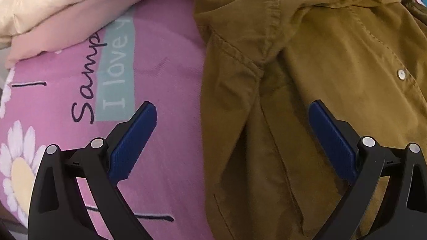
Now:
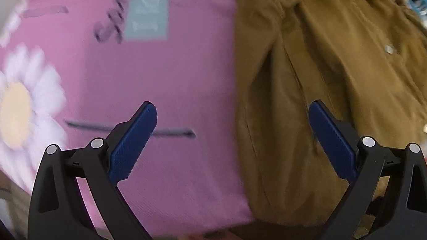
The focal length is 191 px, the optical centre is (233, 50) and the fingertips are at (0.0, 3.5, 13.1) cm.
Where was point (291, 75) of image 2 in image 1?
[272, 155]
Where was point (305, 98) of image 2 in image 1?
[289, 180]
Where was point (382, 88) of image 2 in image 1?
[390, 133]
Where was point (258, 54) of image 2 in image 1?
[228, 145]
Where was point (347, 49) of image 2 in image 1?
[348, 99]
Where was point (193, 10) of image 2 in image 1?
[158, 76]
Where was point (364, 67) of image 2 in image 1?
[369, 117]
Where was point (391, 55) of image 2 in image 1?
[403, 82]
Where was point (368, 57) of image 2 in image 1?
[375, 99]
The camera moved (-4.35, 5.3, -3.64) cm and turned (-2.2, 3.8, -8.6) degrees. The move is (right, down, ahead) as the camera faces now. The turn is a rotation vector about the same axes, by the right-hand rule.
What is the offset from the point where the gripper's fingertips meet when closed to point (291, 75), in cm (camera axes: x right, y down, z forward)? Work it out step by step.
Same point in image 1: (272, 155)
Lens distortion: too large to triangulate
Depth ≈ 16.8 cm
Right of the camera ≈ 5.3 cm
Down from the camera ≈ 2.3 cm
From the fingertips = (right, down, depth) − fingertips = (5.3, 2.3, 16.8) − (0.0, 3.5, 13.1) = (5.3, -1.2, 3.7) cm
Is that point where the fingertips would close? no
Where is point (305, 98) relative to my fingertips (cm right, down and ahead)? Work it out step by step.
Same point in image 1: (289, 180)
Lens distortion: too large to triangulate
Depth ≈ 15.5 cm
Right of the camera ≈ 6.4 cm
Down from the camera ≈ 4.2 cm
From the fingertips = (right, down, depth) − fingertips = (6.4, 4.2, 15.5) − (0.0, 3.5, 13.1) = (6.4, 0.7, 2.4) cm
Is that point where the fingertips would close? no
